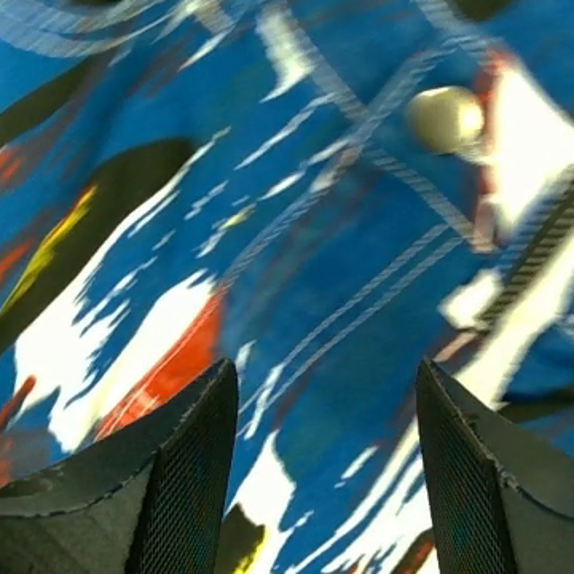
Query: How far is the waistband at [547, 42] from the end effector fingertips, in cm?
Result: 9.9 centimetres
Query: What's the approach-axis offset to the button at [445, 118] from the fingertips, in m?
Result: 0.057 metres
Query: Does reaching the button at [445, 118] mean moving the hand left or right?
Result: Right
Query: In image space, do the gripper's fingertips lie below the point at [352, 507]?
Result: No
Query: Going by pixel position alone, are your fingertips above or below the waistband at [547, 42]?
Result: Below
